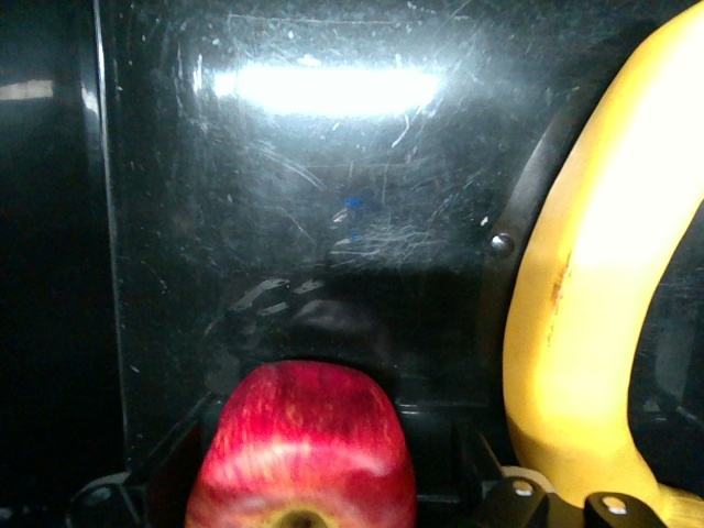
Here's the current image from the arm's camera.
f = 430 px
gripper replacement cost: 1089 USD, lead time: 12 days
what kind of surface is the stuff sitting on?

A glossy black surface with scratches and a bright light reflection.

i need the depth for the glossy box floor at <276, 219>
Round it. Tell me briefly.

The glossy box floor at <276, 219> is at a depth of 6 inches.

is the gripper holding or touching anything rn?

A red apple sits between the gripper's fingers, but it's not clear whether they're touching it.

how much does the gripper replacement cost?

1089 USD

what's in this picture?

A red apple and a yellow banana are in view over a shiny, scratched black surface, with parts of a black gripper at the bottom edge.

